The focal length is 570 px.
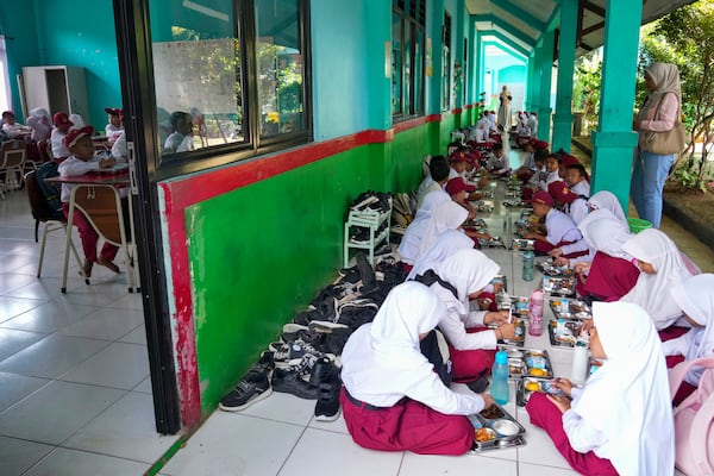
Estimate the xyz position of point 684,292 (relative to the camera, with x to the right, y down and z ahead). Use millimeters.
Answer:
(1663, 275, 2912)

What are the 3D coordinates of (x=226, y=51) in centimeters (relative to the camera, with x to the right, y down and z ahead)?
(-74, -105, 325)

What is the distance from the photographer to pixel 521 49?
2416cm

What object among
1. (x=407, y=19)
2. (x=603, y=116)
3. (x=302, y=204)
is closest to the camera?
(x=302, y=204)

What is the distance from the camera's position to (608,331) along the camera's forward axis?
2270 millimetres

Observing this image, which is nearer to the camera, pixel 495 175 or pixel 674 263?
pixel 674 263

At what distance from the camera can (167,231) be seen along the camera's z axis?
2561mm

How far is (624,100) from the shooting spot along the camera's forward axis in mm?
5727

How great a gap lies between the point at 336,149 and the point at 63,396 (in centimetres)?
286

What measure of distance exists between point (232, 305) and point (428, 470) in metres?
1.35

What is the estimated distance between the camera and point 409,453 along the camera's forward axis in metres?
2.68

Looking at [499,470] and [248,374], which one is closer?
[499,470]

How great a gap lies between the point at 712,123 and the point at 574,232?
15.0 ft

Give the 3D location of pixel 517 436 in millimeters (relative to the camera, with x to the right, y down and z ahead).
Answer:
(759, 940, 2723)

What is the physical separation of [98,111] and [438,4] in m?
7.71

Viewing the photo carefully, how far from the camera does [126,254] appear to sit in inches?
183

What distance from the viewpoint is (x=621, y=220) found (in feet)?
15.8

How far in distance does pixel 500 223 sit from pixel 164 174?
540 cm

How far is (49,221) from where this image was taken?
16.9 feet

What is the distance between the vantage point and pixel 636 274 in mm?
4168

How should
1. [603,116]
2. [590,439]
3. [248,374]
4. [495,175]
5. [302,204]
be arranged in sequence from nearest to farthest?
[590,439] < [248,374] < [302,204] < [603,116] < [495,175]

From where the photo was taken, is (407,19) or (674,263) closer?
(674,263)

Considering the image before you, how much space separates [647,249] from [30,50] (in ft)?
42.9
